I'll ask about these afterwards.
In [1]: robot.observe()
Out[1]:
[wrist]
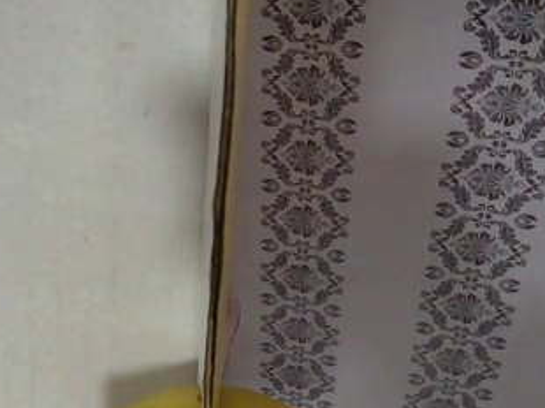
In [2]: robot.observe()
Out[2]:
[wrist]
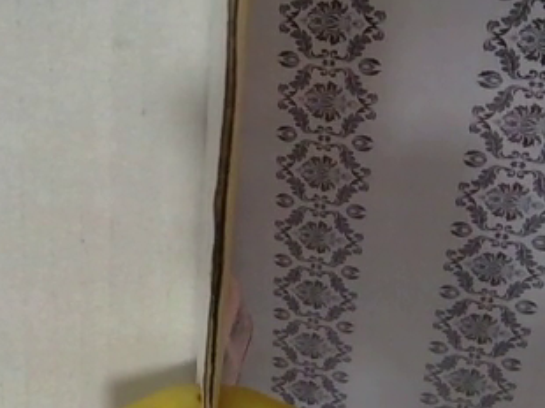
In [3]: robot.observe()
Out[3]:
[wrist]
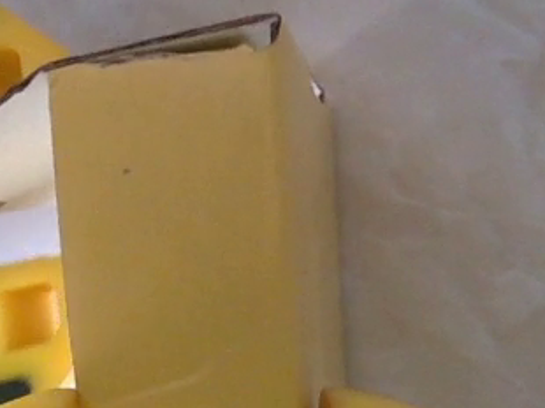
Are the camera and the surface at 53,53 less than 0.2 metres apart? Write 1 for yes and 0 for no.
1
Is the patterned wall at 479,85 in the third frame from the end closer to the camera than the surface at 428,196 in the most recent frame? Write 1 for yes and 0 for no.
0
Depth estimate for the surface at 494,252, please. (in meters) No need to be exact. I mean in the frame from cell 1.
0.54
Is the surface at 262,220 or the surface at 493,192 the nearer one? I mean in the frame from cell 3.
surface at 262,220
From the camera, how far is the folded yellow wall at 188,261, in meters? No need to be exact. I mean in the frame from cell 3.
0.08
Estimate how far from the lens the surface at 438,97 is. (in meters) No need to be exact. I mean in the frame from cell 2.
0.47
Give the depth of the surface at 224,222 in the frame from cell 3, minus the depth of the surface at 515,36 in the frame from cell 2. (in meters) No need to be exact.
-0.36
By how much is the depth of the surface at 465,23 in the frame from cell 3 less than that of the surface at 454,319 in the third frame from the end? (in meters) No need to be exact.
0.39
